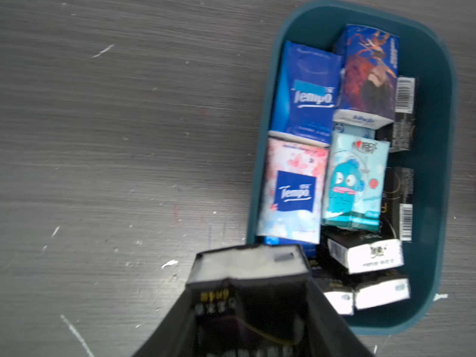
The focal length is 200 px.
### camera to the black packet seen at <247, 309> distance pls
6.8 cm

### Width of the blue packet seen at <309, 73> please.
5.0 cm

### What would the blue packet seen at <309, 73> measure tip to tip?
7.4 cm

